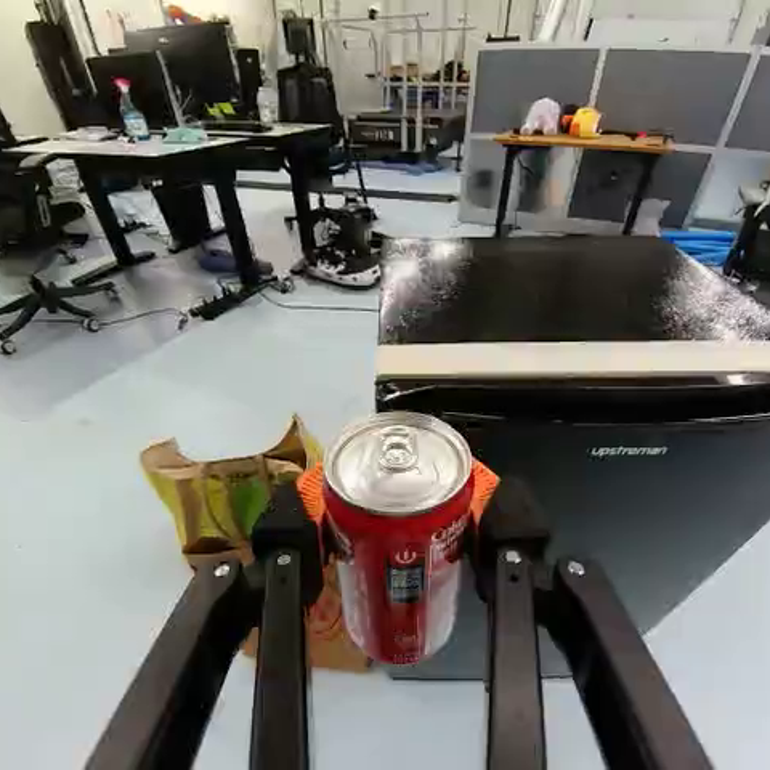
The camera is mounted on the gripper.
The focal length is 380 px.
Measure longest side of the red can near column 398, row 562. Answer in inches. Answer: 4.6in
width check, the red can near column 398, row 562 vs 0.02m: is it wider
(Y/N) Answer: Y
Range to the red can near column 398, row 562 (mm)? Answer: 144mm
